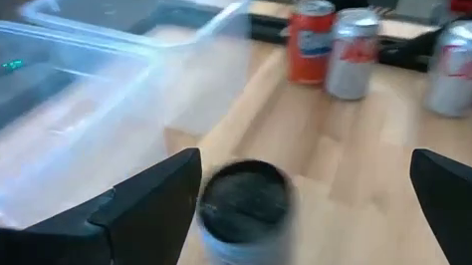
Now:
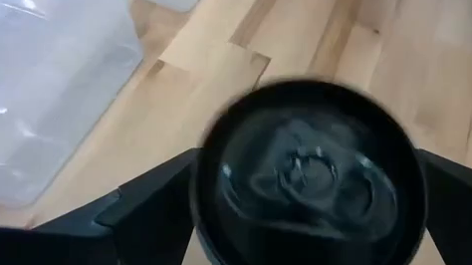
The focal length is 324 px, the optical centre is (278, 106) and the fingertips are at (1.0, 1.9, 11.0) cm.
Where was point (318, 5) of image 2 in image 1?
[294, 124]
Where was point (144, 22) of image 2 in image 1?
[173, 145]
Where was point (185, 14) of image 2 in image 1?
[201, 137]
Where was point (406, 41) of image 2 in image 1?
[360, 145]
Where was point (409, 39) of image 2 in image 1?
[362, 143]
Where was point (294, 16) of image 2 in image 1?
[277, 133]
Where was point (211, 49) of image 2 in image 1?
[219, 160]
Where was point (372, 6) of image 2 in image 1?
[335, 121]
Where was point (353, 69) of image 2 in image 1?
[320, 168]
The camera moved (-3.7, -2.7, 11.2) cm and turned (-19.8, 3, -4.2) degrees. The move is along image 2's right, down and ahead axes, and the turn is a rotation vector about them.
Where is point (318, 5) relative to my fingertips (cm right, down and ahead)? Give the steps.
In image 1: (294, 124)
Lens distortion: small
Corrected for the turn = (294, 124) rotated by (19.8, -3, 4.2) degrees = (280, 10)
Shift in x = 280 − 318 = -38 px
Pixels from centre = 280 − 278 = 2 px
Depth = (focal length × move right − pixels from centre × move ahead) ÷ shift = (324 × (-3.7) − 2 × 11.2) ÷ (-38) = (-1198.8 − 22.4) ÷ (-38) = -1221.2 ÷ (-38) = 32.1 cm
Right of the camera = (x − centre x) × depth ÷ focal length = (318 − 278) × 32.1 ÷ 324 = 4.0 cm
Down from the camera = (y − centre y) × depth ÷ focal length = (5 − 106) × 32.1 ÷ 324 = -10.0 cm
From the fingertips = (right, down, depth) − fingertips = (4.0, -10.0, 32.1) − (1.0, 1.9, 11.0) = (3.0, -11.9, 21.1) cm
Between the fingers? no
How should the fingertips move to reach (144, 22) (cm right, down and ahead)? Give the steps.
In image 1: (173, 145)
Lens distortion: small
Corrected for the turn = (173, 145) rotated by (19.8, -3, 4.2) degrees = (153, 22)
Shift in x = 153 − 144 = 9 px, too small to triangulate
Estimated depth ≈ 29.5 cm
Right of the camera = (x − centre x) × depth ÷ focal length = (144 − 278) × 29.5 ÷ 324 = -12.2 cm
Down from the camera = (y − centre y) × depth ÷ focal length = (22 − 106) × 29.5 ÷ 324 = -7.6 cm
From the fingertips = (right, down, depth) − fingertips = (-12.2, -7.6, 29.5) − (1.0, 1.9, 11.0) = (-13.2, -9.5, 18.5) cm
Between the fingers? no
